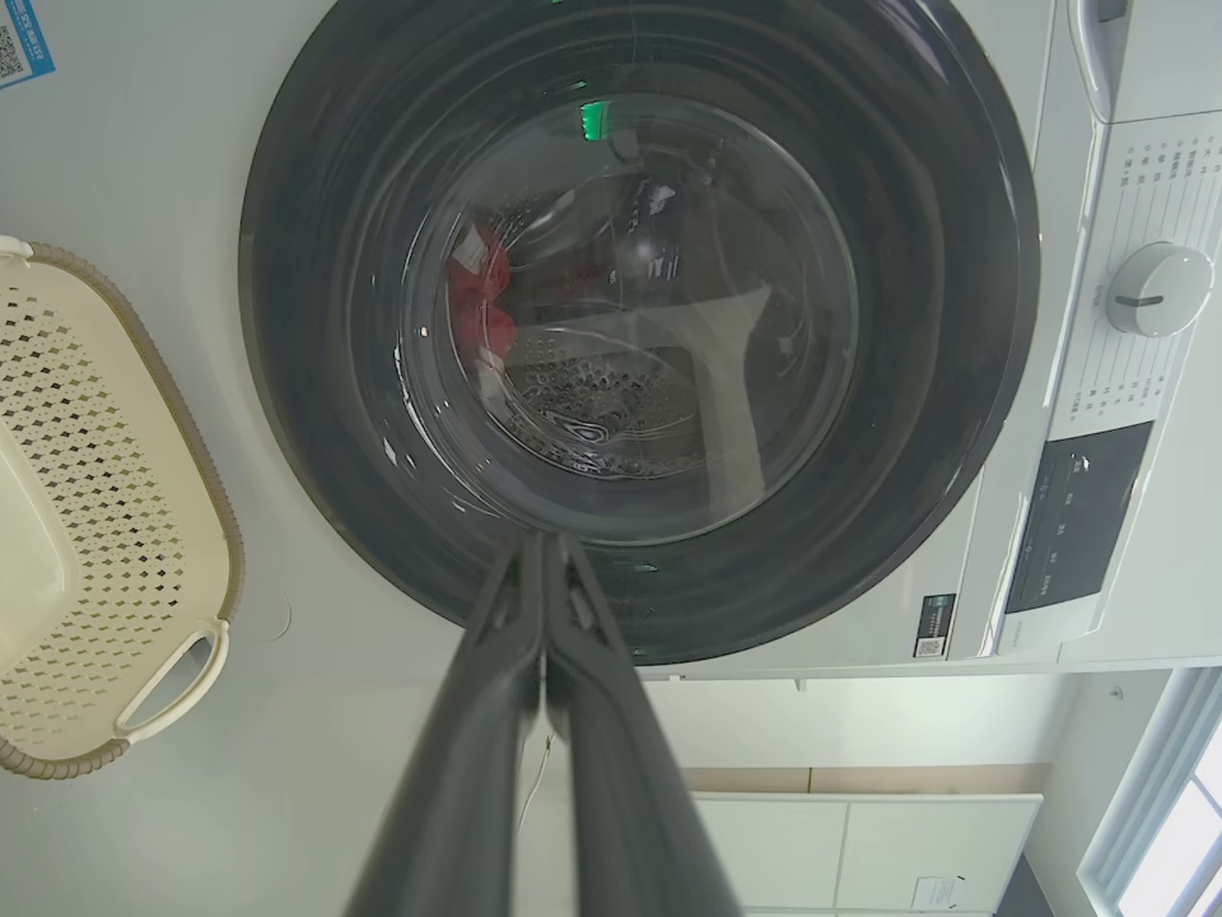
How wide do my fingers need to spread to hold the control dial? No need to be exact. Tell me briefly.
The control dial measures 5 cm across.
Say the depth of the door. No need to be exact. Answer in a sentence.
Seen from the camera, the door lies at a depth of 44 cm.
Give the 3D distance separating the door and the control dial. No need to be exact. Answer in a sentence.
From the door to the control dial it is 30 cm.
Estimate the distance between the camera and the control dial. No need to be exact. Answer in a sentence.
The estimated depth of the control dial from the camera is 32 cm.
